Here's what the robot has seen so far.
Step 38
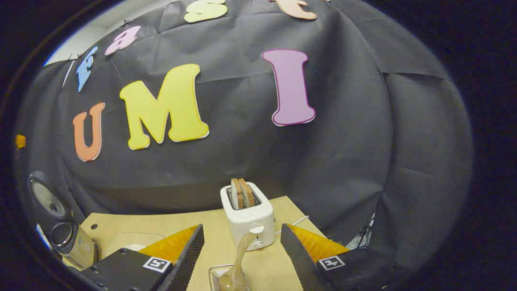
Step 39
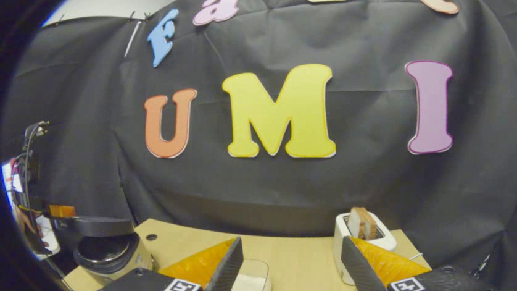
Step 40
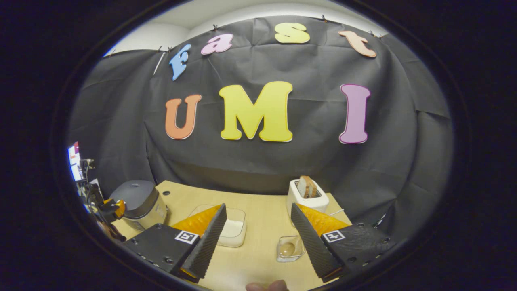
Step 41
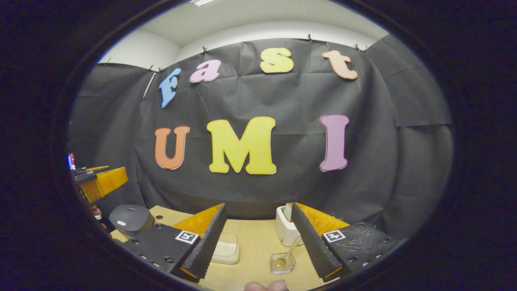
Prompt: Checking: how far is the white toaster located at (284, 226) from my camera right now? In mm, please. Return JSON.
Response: {"answer_mm": 434}

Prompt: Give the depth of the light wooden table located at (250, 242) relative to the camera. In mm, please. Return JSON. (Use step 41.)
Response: {"answer_mm": 499}

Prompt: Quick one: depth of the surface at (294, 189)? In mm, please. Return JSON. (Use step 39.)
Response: {"answer_mm": 594}

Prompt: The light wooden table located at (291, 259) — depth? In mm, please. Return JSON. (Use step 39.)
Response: {"answer_mm": 525}

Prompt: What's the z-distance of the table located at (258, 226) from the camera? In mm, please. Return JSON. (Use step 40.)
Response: {"answer_mm": 466}

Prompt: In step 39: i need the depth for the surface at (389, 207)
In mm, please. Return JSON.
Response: {"answer_mm": 501}

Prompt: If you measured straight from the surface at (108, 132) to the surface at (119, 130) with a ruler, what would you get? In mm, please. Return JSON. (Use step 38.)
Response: {"answer_mm": 80}

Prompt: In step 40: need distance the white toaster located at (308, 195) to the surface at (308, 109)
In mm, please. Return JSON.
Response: {"answer_mm": 389}

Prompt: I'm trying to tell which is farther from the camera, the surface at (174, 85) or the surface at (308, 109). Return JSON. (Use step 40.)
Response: {"answer": "surface at (174, 85)"}

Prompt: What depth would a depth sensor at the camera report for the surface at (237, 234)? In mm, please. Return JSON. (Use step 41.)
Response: {"answer_mm": 568}

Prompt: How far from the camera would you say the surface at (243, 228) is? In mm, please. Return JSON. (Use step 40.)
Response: {"answer_mm": 378}

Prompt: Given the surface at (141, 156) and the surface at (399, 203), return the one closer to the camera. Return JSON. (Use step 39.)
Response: {"answer": "surface at (399, 203)"}

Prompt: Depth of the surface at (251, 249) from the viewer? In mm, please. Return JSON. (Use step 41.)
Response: {"answer_mm": 445}

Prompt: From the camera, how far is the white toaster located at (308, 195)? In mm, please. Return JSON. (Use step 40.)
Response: {"answer_mm": 462}

